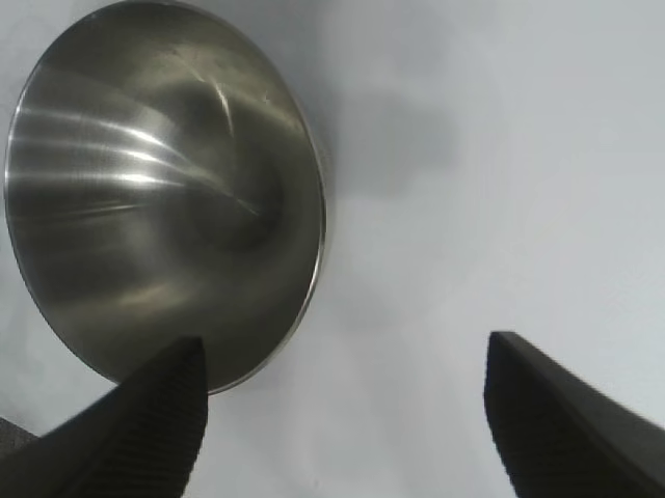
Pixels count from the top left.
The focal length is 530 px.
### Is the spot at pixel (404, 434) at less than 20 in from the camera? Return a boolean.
True

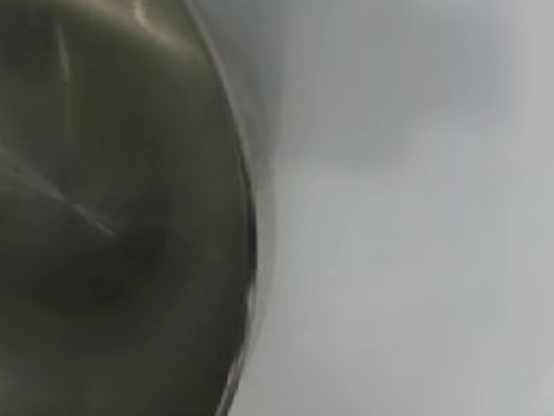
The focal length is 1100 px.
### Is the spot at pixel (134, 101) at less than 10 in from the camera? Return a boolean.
False

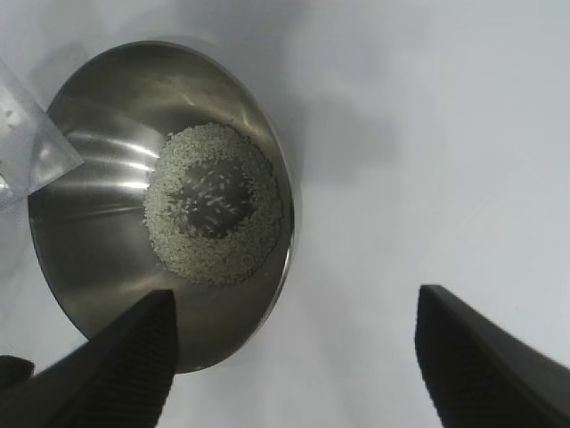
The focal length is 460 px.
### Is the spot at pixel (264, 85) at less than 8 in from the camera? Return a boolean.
False

